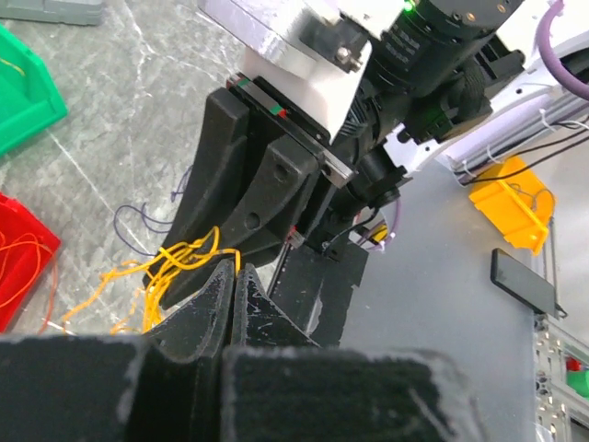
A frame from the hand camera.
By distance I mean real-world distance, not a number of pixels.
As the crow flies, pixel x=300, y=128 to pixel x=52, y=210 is 0.38 m.
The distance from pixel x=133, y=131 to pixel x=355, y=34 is 0.45 m.
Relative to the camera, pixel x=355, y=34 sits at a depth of 0.15 m.
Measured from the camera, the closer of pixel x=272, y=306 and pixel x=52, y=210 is pixel x=272, y=306.
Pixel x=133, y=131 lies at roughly 0.53 m from the camera.
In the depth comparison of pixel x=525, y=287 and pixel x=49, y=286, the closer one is pixel x=49, y=286.
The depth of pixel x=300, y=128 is 0.18 m.
